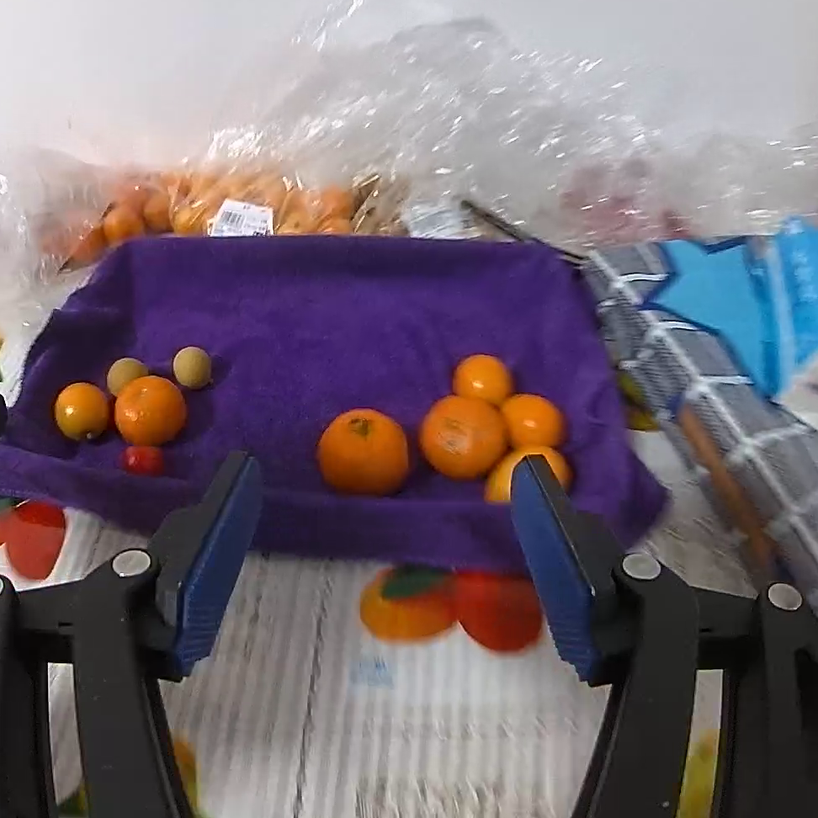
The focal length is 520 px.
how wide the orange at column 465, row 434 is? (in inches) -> Approx. 1.7 inches
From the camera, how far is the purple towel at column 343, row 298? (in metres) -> Approx. 0.360 metres
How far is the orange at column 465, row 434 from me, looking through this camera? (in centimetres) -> Approx. 23.9 centimetres
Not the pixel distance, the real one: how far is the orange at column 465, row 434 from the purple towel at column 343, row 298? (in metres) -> Approx. 0.156 metres
